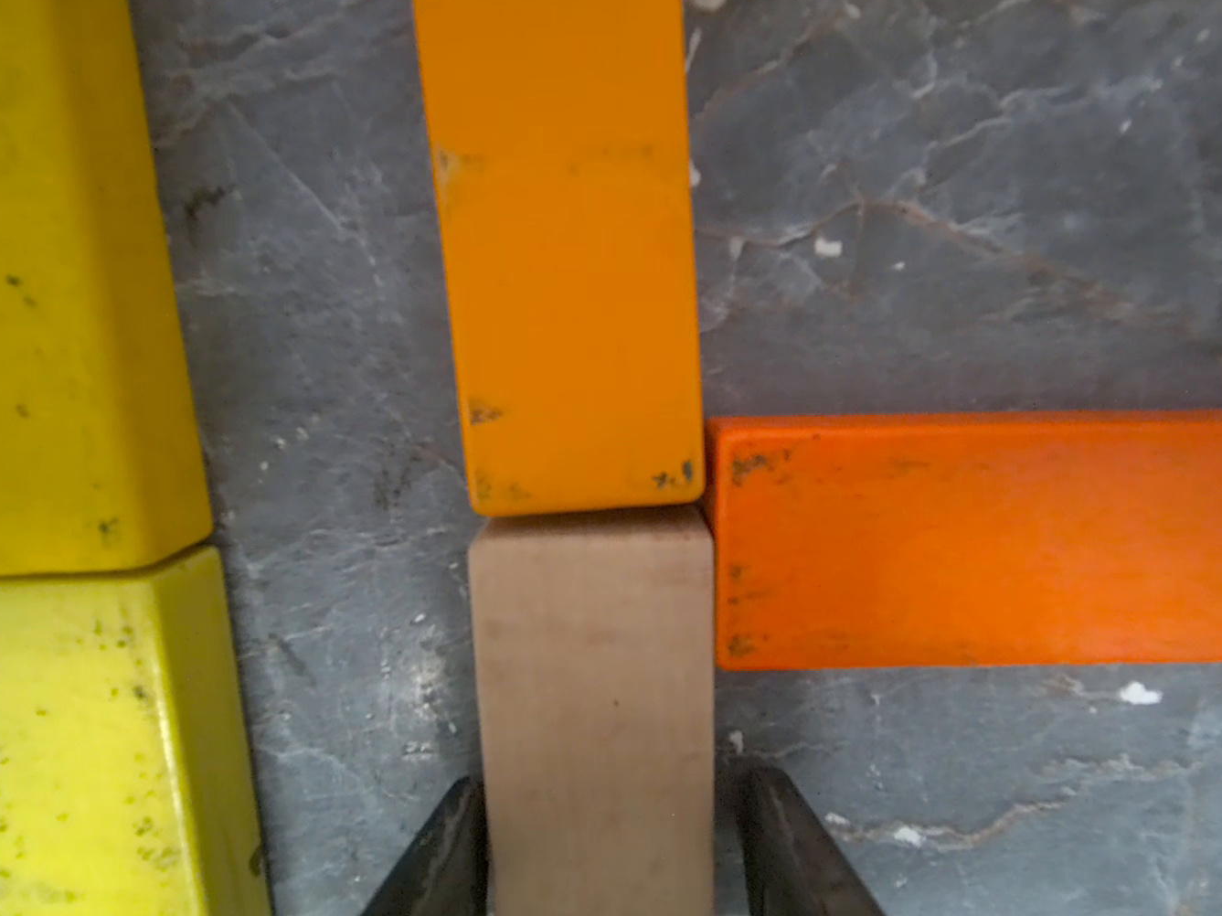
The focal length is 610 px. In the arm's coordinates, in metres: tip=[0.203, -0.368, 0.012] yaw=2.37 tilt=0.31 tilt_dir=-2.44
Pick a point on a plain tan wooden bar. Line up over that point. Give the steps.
Plain tan wooden bar: pixel (597, 710)
Where the gripper would land: (613, 821)
Offset right in the picture ≈ -0.002 m
Offset up in the picture ≈ 0.025 m
Picture right, in the arm's axes = (cos(yaw), sin(yaw)) = (cos(2.37), sin(2.37)) = (-0.717, 0.697)
Picture up, in the arm's axes = (-sin(yaw), cos(yaw)) = (-0.697, -0.717)
Move = offset right * picture right + offset up * picture up = -0.002 * (-0.717, 0.697) + 0.025 * (-0.697, -0.717) = (-0.016, -0.019) m
New position = tip + move = (0.203, -0.368) + (-0.016, -0.019) = (0.187, -0.387) m
Length of the move = sqrt((-0.016)^2 + (-0.019)^2) = 0.025 m
Lined up to begin with (within 0.02 m)? 0.025 >= 0.02, so no
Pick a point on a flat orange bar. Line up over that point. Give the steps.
Flat orange bar: pixel (1086, 538)
Where the gripper would land: (613, 821)
Offset right in the picture ≈ 0.056 m
Offset up in the picture ≈ 0.045 m
Picture right, in the arm's axes = (cos(yaw), sin(yaw)) = (cos(2.37), sin(2.37)) = (-0.717, 0.697)
Picture up, in the arm's axes = (-sin(yaw), cos(yaw)) = (-0.697, -0.717)
Move = offset right * picture right + offset up * picture up = 0.056 * (-0.717, 0.697) + 0.045 * (-0.697, -0.717) = (-0.072, 0.007) m
New position = tip + move = (0.203, -0.368) + (-0.072, 0.007) = (0.131, -0.361) m
Length of the move = sqrt((-0.072)^2 + 0.007^2) = 0.072 m
Lined up to begin with (within 0.02 m)? 0.072 >= 0.02, so no
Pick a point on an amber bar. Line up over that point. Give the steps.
Amber bar: pixel (563, 234)
Where the gripper would land: (613, 821)
Offset right in the picture ≈ -0.006 m
Offset up in the picture ≈ 0.078 m
Picture right, in the arm's axes = (cos(yaw), sin(yaw)) = (cos(2.37), sin(2.37)) = (-0.717, 0.697)
Picture up, in the arm's axes = (-sin(yaw), cos(yaw)) = (-0.697, -0.717)
Move = offset right * picture right + offset up * picture up = -0.006 * (-0.717, 0.697) + 0.078 * (-0.697, -0.717) = (-0.050, -0.060) m
New position = tip + move = (0.203, -0.368) + (-0.050, -0.060) = (0.153, -0.428) m
Length of the move = sqrt((-0.050)^2 + (-0.060)^2) = 0.078 m
Lined up to begin with (within 0.02 m)? 0.078 >= 0.02, so no
